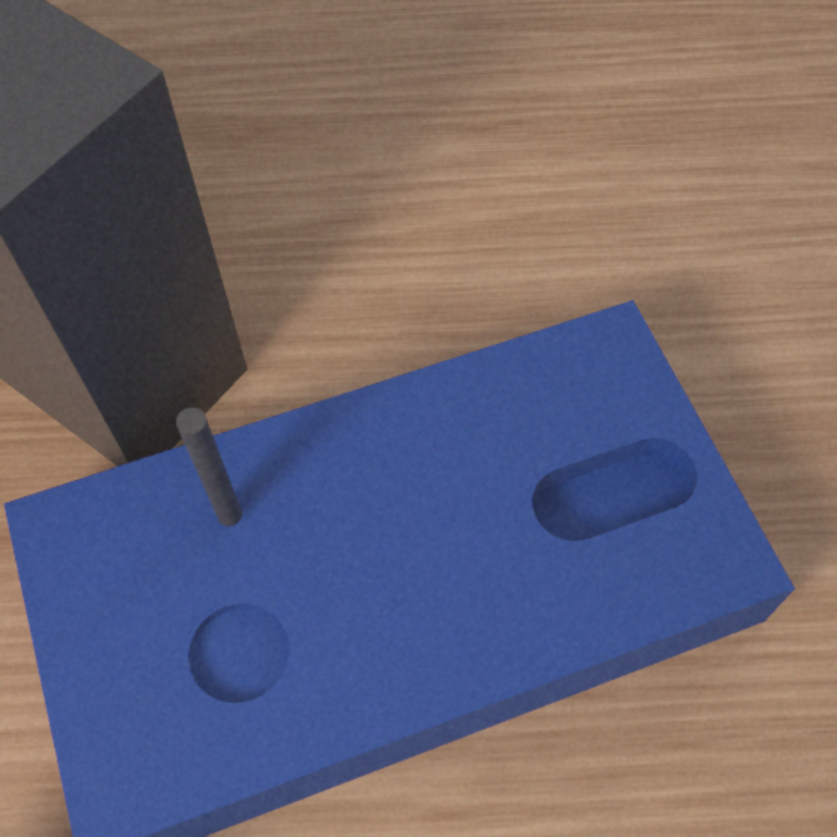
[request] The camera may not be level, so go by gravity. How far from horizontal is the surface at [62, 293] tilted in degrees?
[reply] 90
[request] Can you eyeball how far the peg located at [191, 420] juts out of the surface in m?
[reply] 0.053
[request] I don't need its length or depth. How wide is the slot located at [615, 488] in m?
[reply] 0.021
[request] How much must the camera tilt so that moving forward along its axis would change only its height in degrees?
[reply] 28
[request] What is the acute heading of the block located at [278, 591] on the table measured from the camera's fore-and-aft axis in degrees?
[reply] 70
